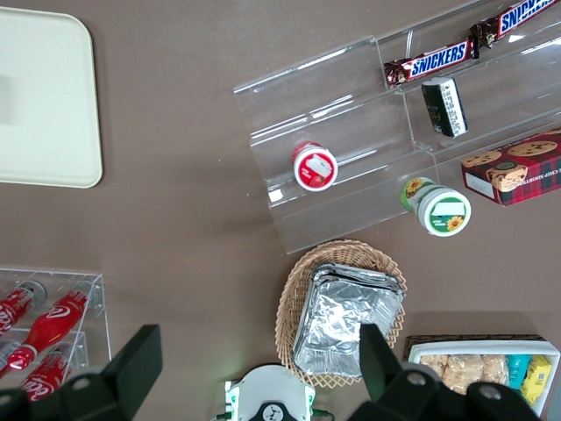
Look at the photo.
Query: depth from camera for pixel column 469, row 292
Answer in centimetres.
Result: 67.6 centimetres
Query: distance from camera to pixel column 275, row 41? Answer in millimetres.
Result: 526 millimetres
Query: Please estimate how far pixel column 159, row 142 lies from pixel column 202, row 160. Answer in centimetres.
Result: 7.3 centimetres
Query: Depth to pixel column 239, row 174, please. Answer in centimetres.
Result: 59.2 centimetres
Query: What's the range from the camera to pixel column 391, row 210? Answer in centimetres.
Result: 51.9 centimetres
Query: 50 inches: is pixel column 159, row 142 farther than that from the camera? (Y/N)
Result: N
